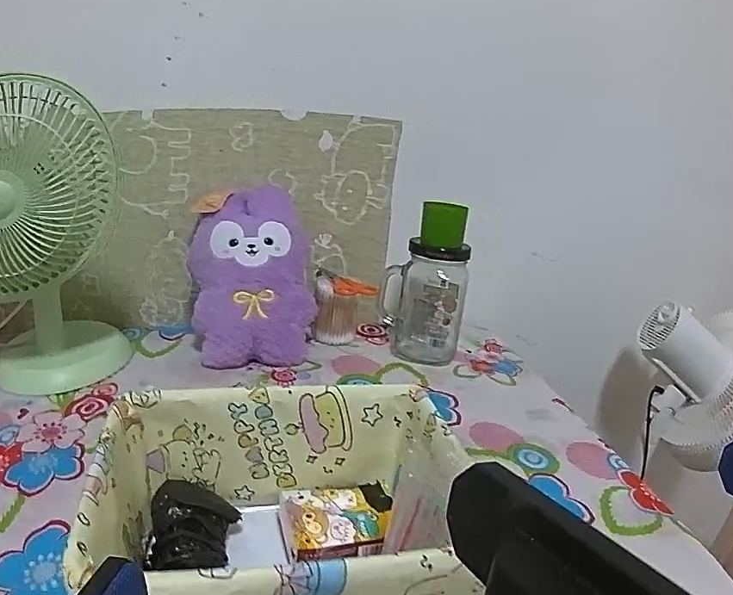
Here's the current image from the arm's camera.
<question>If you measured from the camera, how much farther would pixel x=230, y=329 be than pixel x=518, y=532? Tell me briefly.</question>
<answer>The additional distance from the camera to pixel x=230, y=329, beyond pixel x=518, y=532, is 47.9 centimetres.</answer>
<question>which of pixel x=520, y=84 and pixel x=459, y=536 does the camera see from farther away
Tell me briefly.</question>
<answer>Measured from the camera, the farther of pixel x=520, y=84 and pixel x=459, y=536 is pixel x=520, y=84.</answer>
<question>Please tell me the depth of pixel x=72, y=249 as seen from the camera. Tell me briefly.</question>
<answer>From the viewpoint of this photo, pixel x=72, y=249 is 43.7 centimetres away.</answer>
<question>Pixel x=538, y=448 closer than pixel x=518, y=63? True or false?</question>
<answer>True.</answer>
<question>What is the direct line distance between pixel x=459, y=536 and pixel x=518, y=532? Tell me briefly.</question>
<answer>The 3D distance between pixel x=459, y=536 and pixel x=518, y=532 comes to 1.7 centimetres.</answer>
